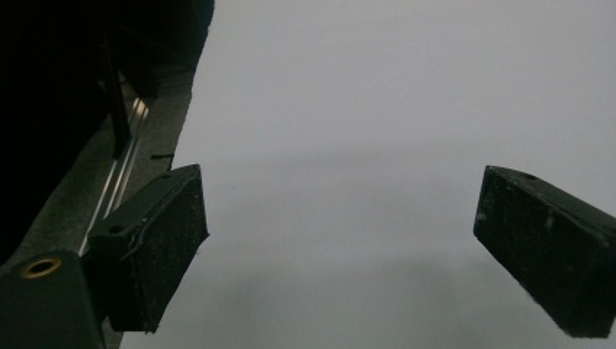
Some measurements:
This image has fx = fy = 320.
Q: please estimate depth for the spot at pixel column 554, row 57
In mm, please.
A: 237 mm
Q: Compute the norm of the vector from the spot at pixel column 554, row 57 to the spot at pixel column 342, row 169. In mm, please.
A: 189 mm
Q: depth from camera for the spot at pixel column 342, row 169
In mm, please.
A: 200 mm
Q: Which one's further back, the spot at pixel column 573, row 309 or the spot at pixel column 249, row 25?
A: The spot at pixel column 249, row 25
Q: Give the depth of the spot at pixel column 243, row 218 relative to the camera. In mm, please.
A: 188 mm
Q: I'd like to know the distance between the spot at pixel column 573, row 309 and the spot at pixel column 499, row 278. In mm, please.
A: 91 mm
